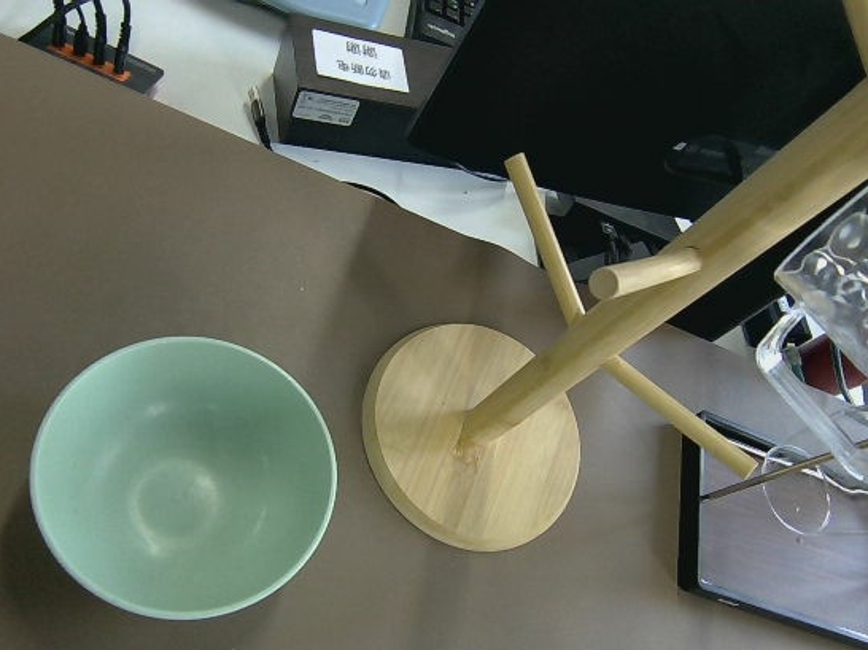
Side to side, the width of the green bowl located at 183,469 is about 133 millimeters.
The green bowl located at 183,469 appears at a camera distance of 380 millimeters.
